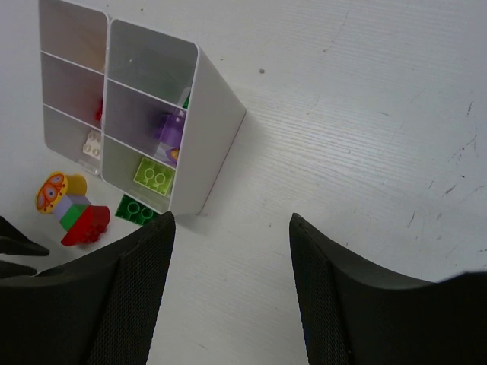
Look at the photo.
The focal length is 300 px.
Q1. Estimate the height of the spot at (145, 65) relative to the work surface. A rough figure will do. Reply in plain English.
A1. Relative to the work surface, the height of the spot at (145, 65) is 8 centimeters.

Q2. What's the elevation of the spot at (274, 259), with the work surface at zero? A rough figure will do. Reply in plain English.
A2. Measured up from the work surface, the spot at (274, 259) is at 0 centimeters.

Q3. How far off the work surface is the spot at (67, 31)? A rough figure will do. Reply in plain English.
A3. Measured up from the work surface, the spot at (67, 31) is at 10 centimeters.

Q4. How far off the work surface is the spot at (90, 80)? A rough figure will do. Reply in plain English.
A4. Measured up from the work surface, the spot at (90, 80) is at 5 centimeters.

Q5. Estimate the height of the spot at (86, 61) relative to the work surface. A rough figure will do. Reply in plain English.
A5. Measured up from the work surface, the spot at (86, 61) is at 6 centimeters.

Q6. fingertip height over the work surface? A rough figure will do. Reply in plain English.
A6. To bring its tips level with the work surface, the hand must descend 19 centimeters.

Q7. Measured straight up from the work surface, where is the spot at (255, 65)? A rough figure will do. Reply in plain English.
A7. Relative to the work surface, the height of the spot at (255, 65) is 0 centimeters.

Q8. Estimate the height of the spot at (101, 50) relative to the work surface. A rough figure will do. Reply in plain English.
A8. Measured up from the work surface, the spot at (101, 50) is at 6 centimeters.

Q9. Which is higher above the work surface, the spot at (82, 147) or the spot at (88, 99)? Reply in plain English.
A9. Of the spot at (82, 147) and the spot at (88, 99), the spot at (88, 99) is higher.

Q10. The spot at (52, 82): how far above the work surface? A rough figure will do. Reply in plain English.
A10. Relative to the work surface, the height of the spot at (52, 82) is 9 centimeters.

